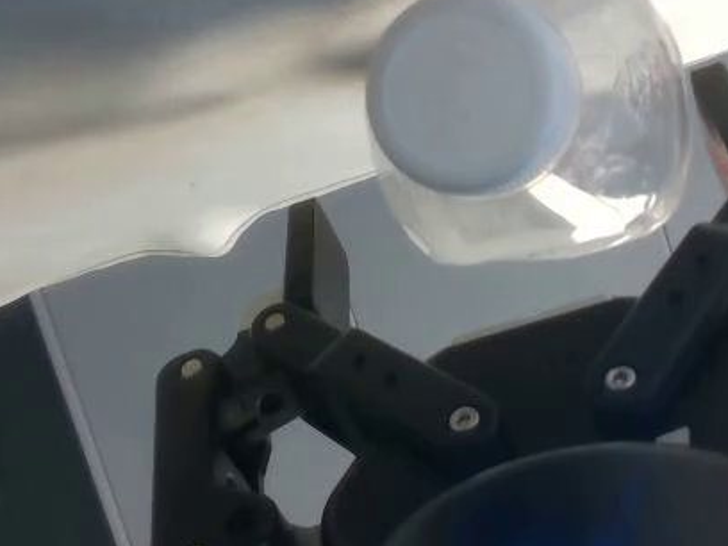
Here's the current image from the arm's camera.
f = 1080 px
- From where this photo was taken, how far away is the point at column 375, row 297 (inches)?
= 48
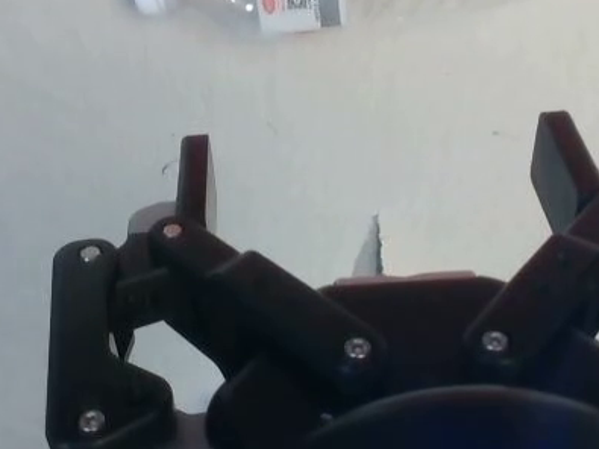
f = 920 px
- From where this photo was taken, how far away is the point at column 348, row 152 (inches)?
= 25
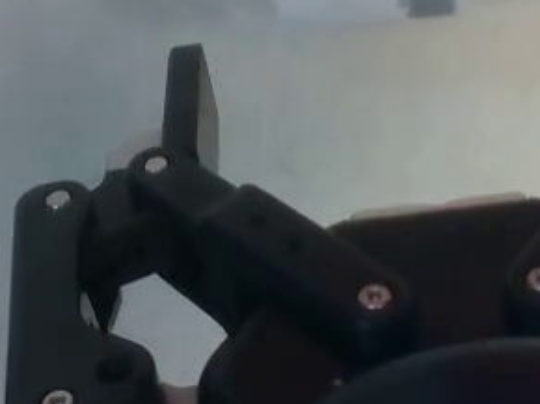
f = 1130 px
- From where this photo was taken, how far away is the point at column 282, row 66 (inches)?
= 14
